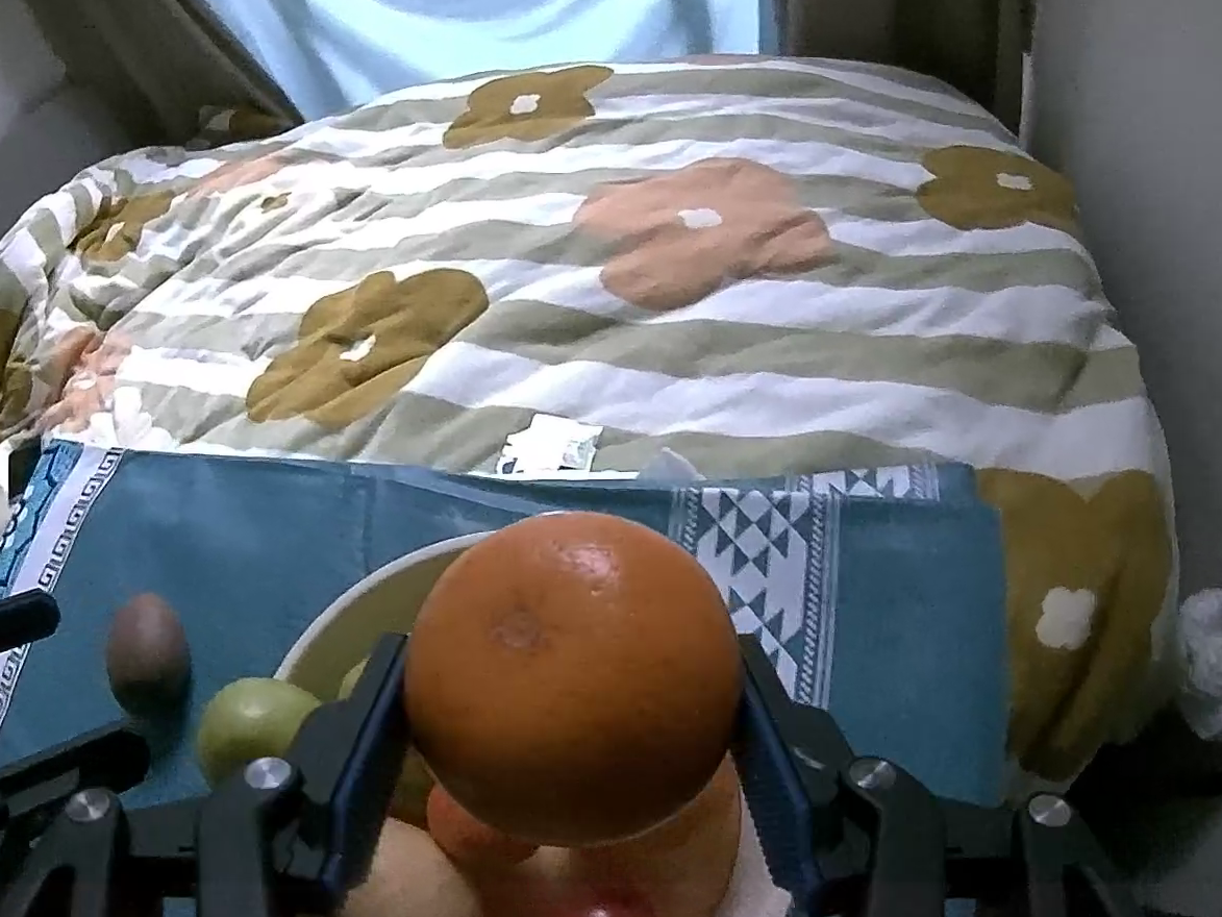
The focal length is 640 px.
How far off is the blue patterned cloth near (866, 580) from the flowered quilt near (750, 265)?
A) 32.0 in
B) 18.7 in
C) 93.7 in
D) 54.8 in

B

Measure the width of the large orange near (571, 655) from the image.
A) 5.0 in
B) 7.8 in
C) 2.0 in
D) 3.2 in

C

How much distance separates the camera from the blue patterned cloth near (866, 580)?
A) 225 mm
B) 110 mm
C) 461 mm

A

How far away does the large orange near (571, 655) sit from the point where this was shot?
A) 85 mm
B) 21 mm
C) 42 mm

A

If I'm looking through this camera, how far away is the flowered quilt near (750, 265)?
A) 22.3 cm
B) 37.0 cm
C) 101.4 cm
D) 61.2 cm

D

